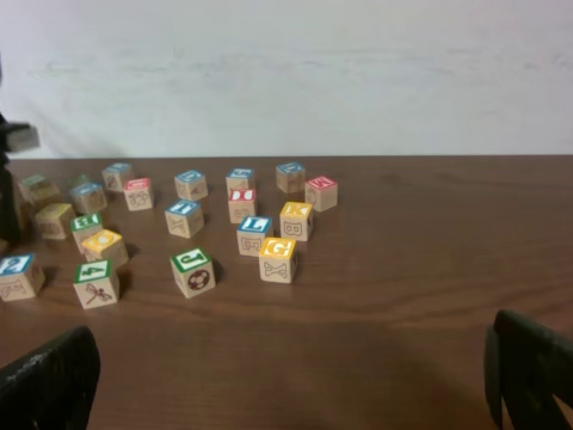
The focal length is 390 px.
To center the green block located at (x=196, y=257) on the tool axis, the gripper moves 3.2 inches to the left and 4.4 inches down.
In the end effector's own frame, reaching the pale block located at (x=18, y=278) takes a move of 9.5 inches to the left, 5.0 inches down and 8.5 inches forward.
